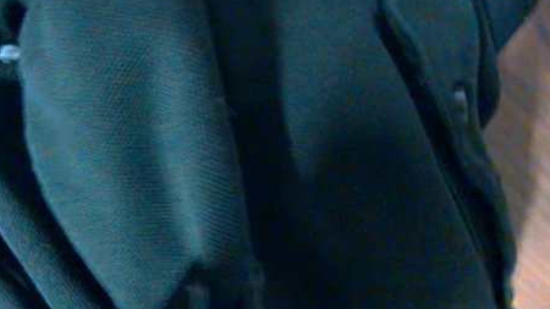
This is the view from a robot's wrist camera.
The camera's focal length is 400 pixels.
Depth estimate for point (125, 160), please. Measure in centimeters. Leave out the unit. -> 8.6
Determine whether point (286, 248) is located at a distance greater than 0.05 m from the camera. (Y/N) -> Y.
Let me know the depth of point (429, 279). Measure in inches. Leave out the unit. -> 4.1
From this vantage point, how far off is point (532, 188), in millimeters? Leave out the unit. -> 172
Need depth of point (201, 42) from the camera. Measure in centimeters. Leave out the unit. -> 8.7
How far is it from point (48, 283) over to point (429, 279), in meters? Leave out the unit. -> 0.096
